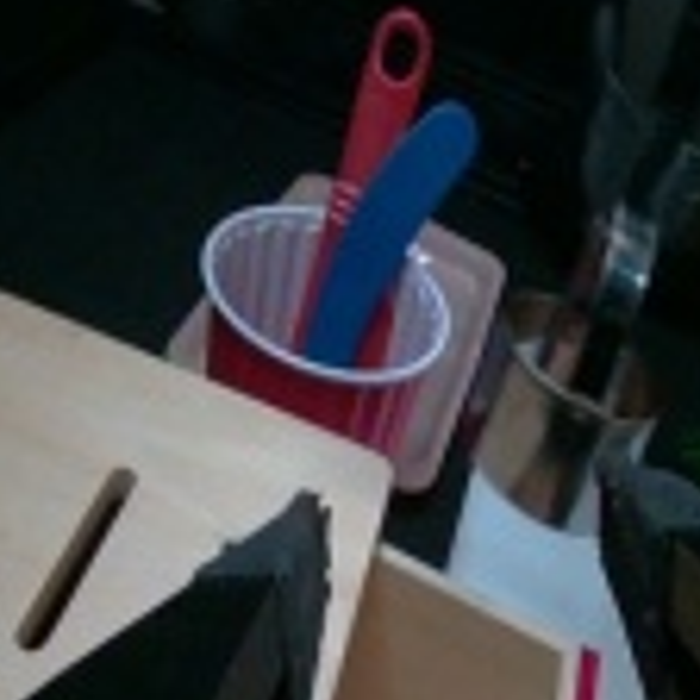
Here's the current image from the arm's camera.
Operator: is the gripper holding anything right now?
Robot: no, there's nothing gripped between its dark fingers.
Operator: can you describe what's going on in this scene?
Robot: a red cup with a pale rim holds a red-handled utensil and a curved blue one, and it sits on a pinkish tray over a dark surface. a light wooden board with a slot is in the lower left, and a shiny metal container with something metallic in it is on the right. dark gripper fingers poke in from the bottom and right edges.
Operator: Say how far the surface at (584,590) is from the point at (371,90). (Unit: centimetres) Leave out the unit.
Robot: 19.8
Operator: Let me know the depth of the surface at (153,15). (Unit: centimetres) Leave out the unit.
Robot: 75.9
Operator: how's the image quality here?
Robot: it's pretty blurry and low-res, with a dim, dark background.
